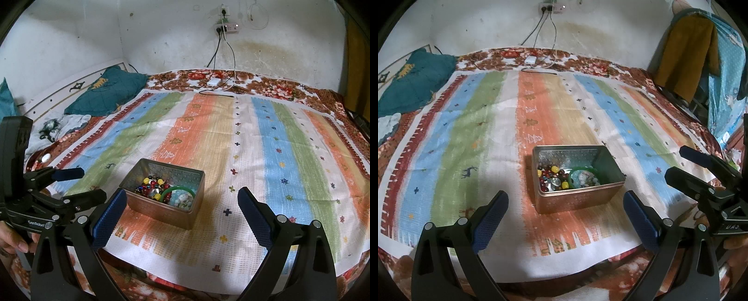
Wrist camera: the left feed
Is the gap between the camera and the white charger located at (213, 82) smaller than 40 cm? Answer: no
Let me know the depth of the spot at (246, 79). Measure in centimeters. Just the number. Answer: 85
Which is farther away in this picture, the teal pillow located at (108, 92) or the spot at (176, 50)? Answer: spot at (176, 50)
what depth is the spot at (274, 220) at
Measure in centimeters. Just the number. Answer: 6
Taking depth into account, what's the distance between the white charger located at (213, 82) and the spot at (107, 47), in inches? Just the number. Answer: 40
